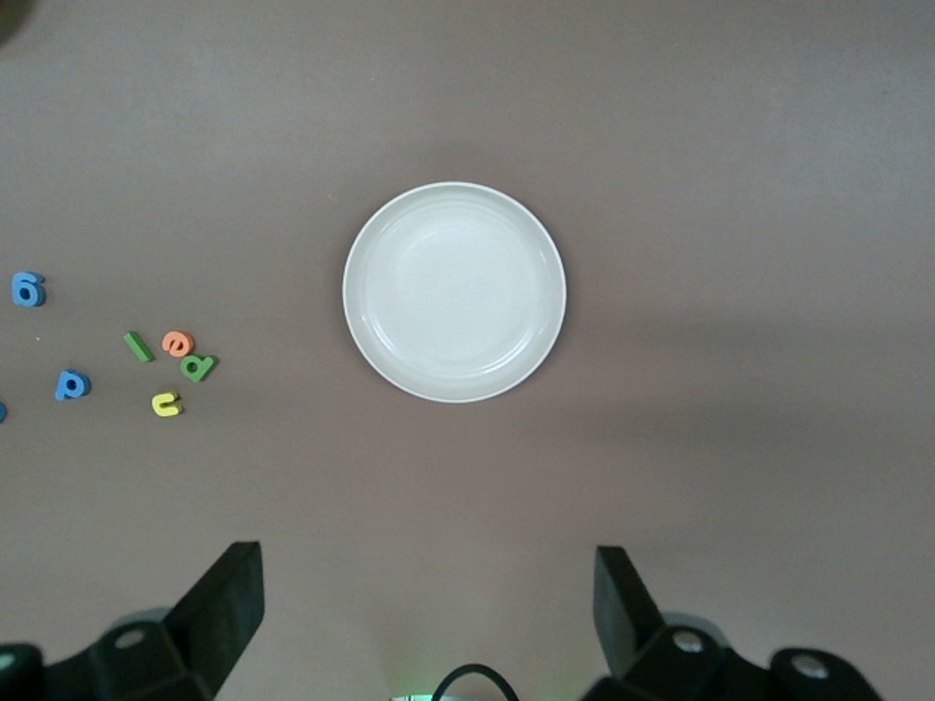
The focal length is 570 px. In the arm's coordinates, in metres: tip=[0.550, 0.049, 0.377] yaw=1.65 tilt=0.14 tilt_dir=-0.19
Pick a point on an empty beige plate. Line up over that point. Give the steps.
Empty beige plate: at (453, 291)
Spot straight below the gripper: (470, 315)
Error right in the picture ≈ -0.015 m
Error up in the picture ≈ 0.023 m
Picture right, in the arm's axes = (cos(yaw), sin(yaw)) = (cos(1.65), sin(1.65)) = (-0.079, 0.997)
Picture up, in the arm's axes = (-sin(yaw), cos(yaw)) = (-0.997, -0.079)
Move = error right × picture right + error up × picture up = -0.015 × (-0.079, 0.997) + 0.023 × (-0.997, -0.079) = (-0.022, -0.017) m
Goal = tip + move = (0.550, 0.049) + (-0.022, -0.017) = (0.528, 0.032) m
Distance to move = √((-0.022)² + (-0.017)²) = 0.028 m
Lined up already (within 0.02 m)? 0.028 ≥ 0.02, so no
